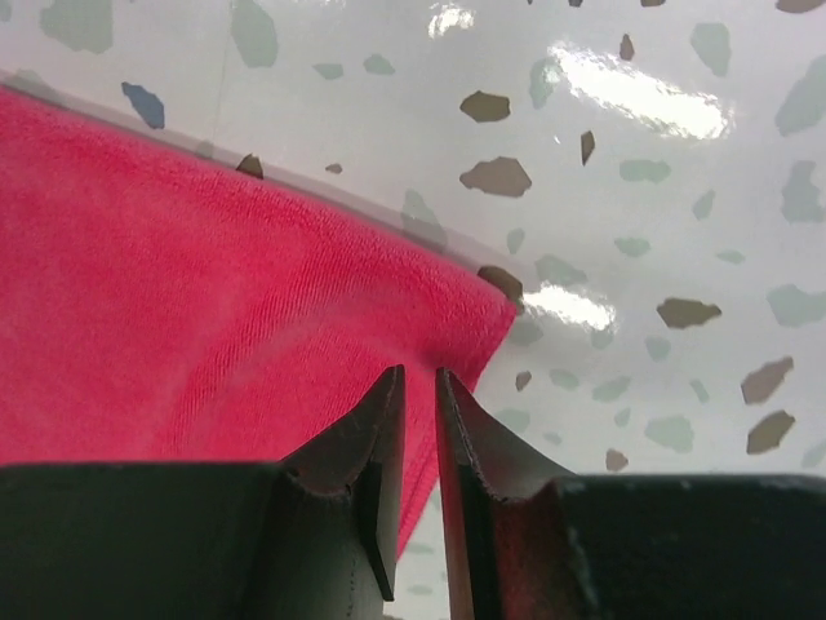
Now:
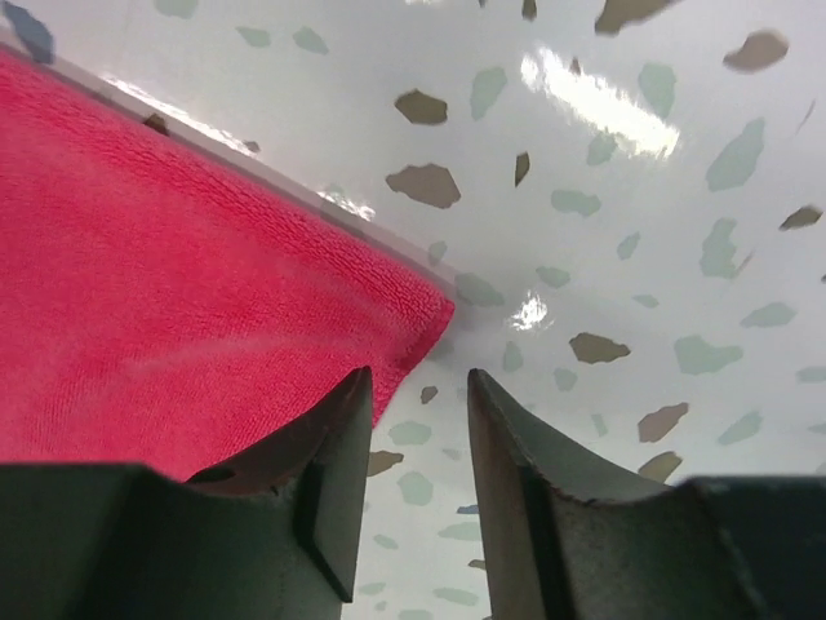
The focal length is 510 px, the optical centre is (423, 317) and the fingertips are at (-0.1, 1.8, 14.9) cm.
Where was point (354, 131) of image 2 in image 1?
[425, 139]
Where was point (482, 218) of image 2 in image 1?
[554, 201]
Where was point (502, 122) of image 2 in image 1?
[563, 106]
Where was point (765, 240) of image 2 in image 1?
out of view
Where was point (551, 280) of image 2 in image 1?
[631, 251]
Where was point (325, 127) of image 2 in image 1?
[398, 140]
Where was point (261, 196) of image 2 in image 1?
[337, 215]
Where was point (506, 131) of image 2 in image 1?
[568, 113]
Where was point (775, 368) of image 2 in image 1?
out of view
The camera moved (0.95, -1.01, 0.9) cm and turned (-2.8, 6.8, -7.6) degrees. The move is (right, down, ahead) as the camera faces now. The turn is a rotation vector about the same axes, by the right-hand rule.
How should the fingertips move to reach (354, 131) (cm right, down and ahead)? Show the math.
Same point in image 1: (425, 139)
Lens distortion: small
Corrected for the turn = (425, 139) rotated by (2.8, -6.8, 7.6) degrees = (390, 108)
Shift in x = 390 - 354 = 36 px
Pixels from centre = 390 - 423 = -33 px
Depth = (focal length * move right - pixels from centre * move ahead) / shift = (510 * 0.95 - (-33) * 0.9) / 36 = (484.5 - (-29.7)) / 36 = 514.2 / 36 = 14.3 cm
Right of the camera = (x - centre x) * depth / focal length = (354 - 423) * 14.3 / 510 = -1.9 cm
Down from the camera = (y - centre y) * depth / focal length = (131 - 317) * 14.3 / 510 = -5.2 cm
From the fingertips = (right, down, depth) - fingertips = (-1.9, -5.2, 14.3) - (-0.1, 1.8, 14.9) = (-1.8, -7.0, -0.6) cm
Between the fingers? no
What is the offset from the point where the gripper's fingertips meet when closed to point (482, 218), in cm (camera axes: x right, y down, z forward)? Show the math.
Same point in image 1: (554, 201)
Lens distortion: small
Corrected for the turn = (554, 201) rotated by (2.8, -6.8, 7.6) degrees = (508, 192)
Shift in x = 508 - 482 = 26 px
Pixels from centre = 508 - 423 = 85 px
Depth = (focal length * move right - pixels from centre * move ahead) / shift = (510 * 0.95 - 85 * 0.9) / 26 = (484.5 - 76.5) / 26 = 408 / 26 = 15.7 cm
Right of the camera = (x - centre x) * depth / focal length = (482 - 423) * 15.7 / 510 = 1.8 cm
Down from the camera = (y - centre y) * depth / focal length = (218 - 317) * 15.7 / 510 = -3.0 cm
From the fingertips = (right, down, depth) - fingertips = (1.8, -3.0, 15.7) - (-0.1, 1.8, 14.9) = (1.9, -4.8, 0.8) cm
Between the fingers? no
